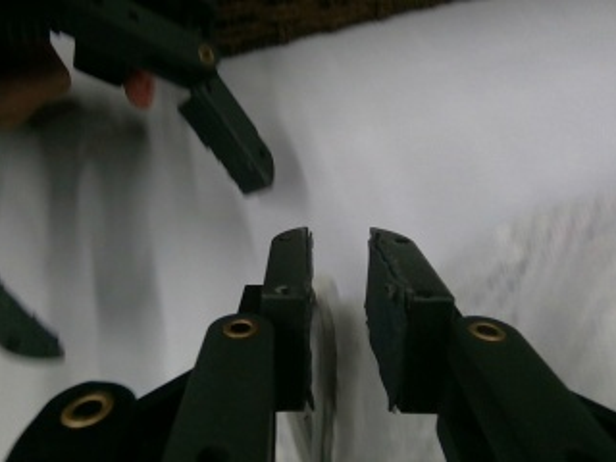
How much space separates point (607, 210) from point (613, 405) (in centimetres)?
7.5

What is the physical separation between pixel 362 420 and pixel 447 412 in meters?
0.064

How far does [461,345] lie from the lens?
0.217 feet

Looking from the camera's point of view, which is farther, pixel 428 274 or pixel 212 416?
pixel 428 274

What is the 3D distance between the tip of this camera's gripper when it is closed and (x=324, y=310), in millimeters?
42

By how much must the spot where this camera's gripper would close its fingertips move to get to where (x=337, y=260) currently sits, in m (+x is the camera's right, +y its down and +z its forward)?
(0.005, 0.005, 0.049)

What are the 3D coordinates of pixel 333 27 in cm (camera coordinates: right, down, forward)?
(1.4, -10.9, 22.4)

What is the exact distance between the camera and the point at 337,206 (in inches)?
6.84

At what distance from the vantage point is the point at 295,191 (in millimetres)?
178

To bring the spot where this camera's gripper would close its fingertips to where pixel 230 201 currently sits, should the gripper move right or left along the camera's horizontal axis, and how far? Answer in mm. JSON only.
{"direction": "left", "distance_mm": 39}

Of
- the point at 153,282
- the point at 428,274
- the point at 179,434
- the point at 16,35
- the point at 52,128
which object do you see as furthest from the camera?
the point at 52,128

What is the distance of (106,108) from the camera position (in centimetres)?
21.0

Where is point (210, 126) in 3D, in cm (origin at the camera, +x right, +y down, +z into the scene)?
(-3.4, -3.6, 14.4)

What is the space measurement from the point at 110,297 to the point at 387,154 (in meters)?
0.129

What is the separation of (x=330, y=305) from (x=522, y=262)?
0.073m

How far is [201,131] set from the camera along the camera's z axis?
14.8 centimetres

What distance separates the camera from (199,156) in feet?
0.628

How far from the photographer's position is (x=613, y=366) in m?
0.135

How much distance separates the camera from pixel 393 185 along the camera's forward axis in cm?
17.8

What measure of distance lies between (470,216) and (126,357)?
0.462 feet

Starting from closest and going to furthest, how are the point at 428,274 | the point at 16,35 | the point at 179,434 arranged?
the point at 179,434, the point at 428,274, the point at 16,35

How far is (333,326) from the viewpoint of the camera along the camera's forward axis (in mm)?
141

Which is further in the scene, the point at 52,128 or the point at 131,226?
the point at 52,128

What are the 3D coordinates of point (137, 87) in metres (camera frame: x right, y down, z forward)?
(-0.065, -0.054, 0.157)

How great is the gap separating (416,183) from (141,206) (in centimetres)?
11.8

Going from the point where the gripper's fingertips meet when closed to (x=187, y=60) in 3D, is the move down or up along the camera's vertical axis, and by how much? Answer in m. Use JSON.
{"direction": "up", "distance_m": 0.061}

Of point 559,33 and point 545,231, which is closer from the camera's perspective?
point 545,231
